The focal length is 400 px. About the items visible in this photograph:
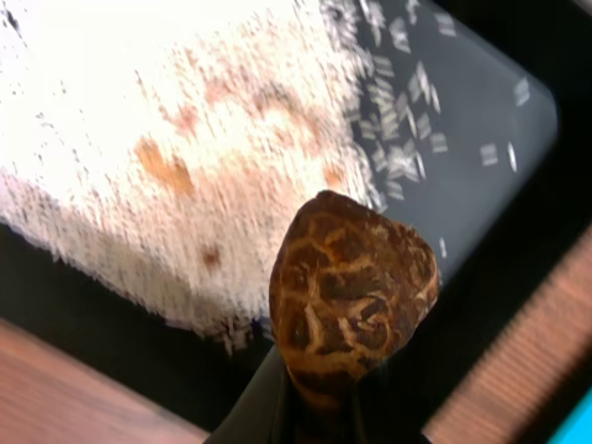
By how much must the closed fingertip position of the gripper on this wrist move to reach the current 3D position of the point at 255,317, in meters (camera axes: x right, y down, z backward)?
(-0.022, 0.007, -0.081)

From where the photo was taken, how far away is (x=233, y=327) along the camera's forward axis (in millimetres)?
177

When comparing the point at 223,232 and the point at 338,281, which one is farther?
the point at 223,232

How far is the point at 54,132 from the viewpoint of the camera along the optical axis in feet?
0.544

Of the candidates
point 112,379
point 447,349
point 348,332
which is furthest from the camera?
point 112,379

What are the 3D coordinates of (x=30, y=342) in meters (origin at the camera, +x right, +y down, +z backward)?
(-0.122, 0.056, -0.191)

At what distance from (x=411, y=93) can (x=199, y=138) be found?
85mm

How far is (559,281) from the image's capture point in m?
0.167

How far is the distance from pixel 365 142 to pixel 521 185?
0.066 metres

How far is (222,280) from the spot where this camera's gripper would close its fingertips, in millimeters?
87

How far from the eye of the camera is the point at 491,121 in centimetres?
15.4

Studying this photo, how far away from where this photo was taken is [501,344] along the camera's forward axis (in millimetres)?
175

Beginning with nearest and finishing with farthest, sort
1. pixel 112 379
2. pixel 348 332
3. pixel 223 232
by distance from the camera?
pixel 348 332 < pixel 223 232 < pixel 112 379

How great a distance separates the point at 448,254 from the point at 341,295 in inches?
4.30

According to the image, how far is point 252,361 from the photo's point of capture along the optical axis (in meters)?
0.180

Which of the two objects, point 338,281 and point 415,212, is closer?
point 338,281

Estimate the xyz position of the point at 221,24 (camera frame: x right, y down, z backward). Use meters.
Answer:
(-0.028, -0.075, -0.153)

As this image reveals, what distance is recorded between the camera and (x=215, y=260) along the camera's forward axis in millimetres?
171

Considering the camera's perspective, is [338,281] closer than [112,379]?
Yes

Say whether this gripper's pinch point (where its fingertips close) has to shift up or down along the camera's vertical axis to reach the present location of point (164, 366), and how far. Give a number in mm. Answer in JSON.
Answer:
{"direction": "down", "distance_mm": 31}

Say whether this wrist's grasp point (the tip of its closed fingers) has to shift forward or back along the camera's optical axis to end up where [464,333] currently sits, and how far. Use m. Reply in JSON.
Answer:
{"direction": "forward", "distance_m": 0.050}

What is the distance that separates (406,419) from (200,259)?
0.414ft

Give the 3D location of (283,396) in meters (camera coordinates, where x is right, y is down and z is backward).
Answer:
(-0.002, 0.030, -0.070)

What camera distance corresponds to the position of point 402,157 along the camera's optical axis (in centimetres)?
15.8

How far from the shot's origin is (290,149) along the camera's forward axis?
0.524ft

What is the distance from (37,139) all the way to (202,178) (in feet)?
0.224

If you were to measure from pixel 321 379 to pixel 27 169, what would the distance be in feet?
0.519
